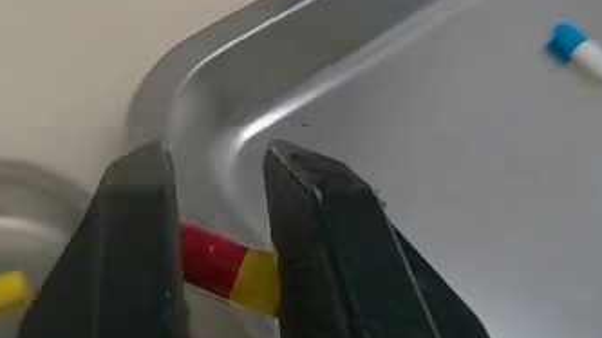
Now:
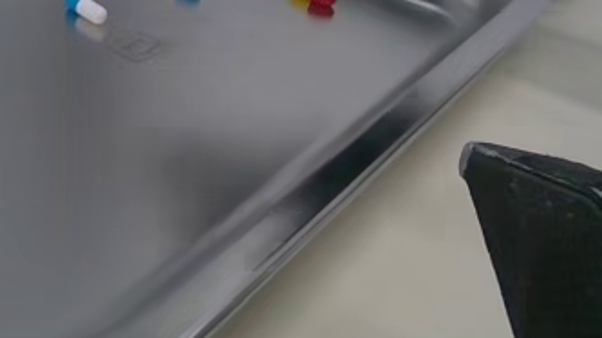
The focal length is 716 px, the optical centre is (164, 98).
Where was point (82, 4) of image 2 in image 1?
[583, 50]
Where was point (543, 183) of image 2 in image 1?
on the gripper
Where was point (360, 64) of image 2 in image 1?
out of view
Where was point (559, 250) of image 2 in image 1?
on the gripper
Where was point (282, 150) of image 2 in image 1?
out of view
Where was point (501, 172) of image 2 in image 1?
on the gripper
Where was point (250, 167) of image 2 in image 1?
out of view
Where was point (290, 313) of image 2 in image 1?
out of view
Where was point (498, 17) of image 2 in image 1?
out of view
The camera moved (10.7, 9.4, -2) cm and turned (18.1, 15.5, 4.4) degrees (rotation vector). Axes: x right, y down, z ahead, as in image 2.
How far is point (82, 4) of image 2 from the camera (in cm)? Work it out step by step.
Match in image 1: (583, 50)
Lens distortion: small
Corrected for the turn = (583, 50) rotated by (-18.1, -15.5, -4.4) degrees = (363, 251)
Parallax in x = 363 − 82 = 281 px
Pixels from centre = 363 − 164 = 199 px
Depth = (focal length × move right − pixels from centre × move ahead) / parallax = (716 × 10.7 − 199 × (-2)) / 281 = (7661.2 − (-398)) / 281 = 8059.2 / 281 = 28.7 cm
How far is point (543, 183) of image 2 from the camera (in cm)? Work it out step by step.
Match in image 1: it moves with the camera, so can't triangulate
Depth ≈ 8.2 cm
